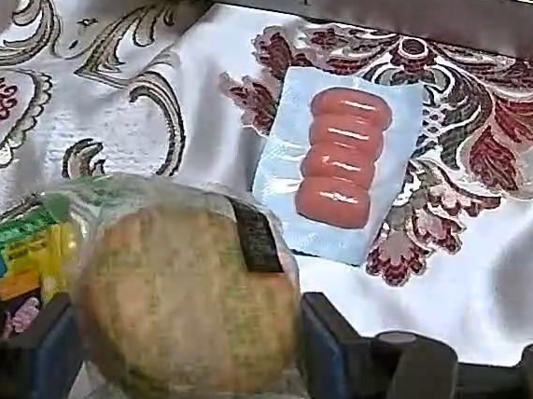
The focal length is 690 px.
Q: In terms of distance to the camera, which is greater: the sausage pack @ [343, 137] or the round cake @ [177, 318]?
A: the sausage pack
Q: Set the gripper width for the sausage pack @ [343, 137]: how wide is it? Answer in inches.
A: 2.4 inches
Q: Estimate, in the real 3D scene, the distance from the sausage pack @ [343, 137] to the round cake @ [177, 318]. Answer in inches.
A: 7.4 inches
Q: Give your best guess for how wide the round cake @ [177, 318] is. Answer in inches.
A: 1.6 inches
